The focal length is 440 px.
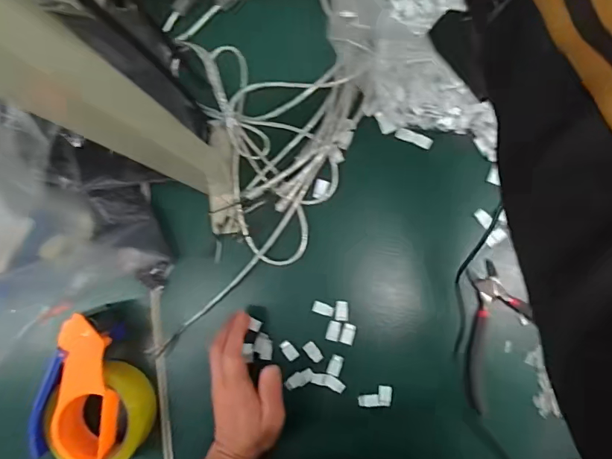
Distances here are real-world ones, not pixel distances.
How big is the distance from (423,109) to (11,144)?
0.380 meters

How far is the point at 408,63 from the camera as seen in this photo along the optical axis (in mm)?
455

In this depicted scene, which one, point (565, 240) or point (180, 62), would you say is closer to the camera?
point (565, 240)

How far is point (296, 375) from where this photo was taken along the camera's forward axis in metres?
0.473

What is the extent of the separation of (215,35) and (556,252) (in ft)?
1.443

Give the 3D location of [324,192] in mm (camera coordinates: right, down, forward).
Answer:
(20, -40, 478)

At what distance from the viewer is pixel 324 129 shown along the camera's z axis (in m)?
0.466

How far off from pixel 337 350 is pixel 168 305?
195mm

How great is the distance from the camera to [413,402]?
480 millimetres

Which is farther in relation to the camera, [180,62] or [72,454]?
[180,62]

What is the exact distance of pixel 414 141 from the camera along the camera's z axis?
0.481m

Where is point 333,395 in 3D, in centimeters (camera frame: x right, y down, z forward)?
(2.9, 17.6, 46.7)

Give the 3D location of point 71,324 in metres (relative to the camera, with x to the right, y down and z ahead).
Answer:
(-0.227, 0.092, 0.426)

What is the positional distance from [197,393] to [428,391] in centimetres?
26.0

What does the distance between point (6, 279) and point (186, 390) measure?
0.718ft

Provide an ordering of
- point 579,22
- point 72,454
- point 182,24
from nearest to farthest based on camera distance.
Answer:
1. point 579,22
2. point 72,454
3. point 182,24

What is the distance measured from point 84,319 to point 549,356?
1.311 feet

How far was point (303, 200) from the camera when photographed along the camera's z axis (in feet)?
1.538

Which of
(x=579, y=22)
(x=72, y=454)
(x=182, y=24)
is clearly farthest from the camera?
(x=182, y=24)

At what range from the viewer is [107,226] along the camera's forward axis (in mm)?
475

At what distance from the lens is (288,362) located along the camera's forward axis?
1.554 feet

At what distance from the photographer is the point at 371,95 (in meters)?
0.470
